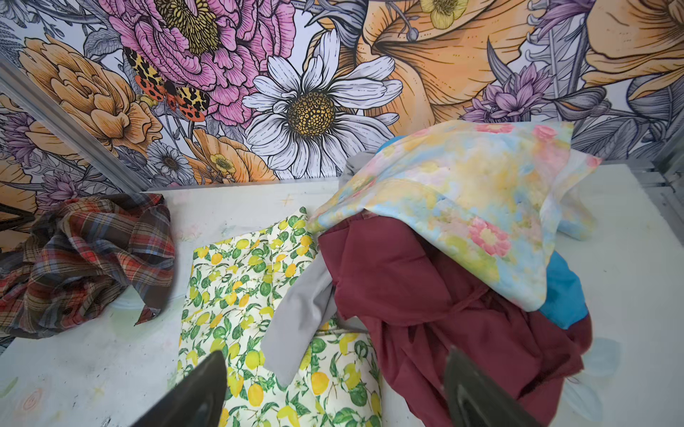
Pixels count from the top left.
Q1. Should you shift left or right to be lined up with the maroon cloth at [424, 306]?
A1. Right

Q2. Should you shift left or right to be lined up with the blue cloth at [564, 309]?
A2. Right

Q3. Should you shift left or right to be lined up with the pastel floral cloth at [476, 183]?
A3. Right

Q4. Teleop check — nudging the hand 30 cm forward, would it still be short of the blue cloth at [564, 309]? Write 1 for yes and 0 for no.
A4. 0

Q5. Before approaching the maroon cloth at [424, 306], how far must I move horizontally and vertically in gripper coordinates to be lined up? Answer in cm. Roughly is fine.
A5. Right by 9 cm; down by 8 cm

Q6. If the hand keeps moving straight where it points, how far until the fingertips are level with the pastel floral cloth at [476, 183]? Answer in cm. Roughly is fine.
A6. Approximately 20 cm

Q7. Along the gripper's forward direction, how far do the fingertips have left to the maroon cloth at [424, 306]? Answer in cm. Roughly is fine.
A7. Approximately 11 cm

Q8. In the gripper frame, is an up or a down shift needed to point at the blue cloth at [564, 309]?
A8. Down

